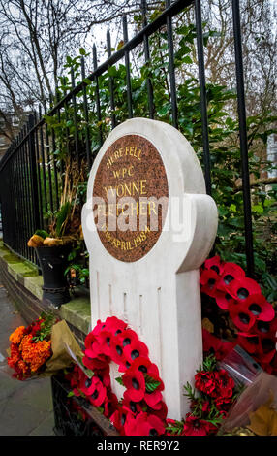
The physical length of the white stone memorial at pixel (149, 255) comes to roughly 0.9 meters.
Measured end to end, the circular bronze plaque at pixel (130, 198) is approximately 0.4 meters.
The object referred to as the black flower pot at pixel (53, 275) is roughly 0.3 meters long.
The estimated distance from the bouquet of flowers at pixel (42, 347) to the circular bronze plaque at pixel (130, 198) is 0.7 meters.
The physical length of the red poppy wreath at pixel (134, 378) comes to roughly 0.4 meters.
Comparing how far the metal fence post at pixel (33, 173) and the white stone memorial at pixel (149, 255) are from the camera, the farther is the metal fence post.
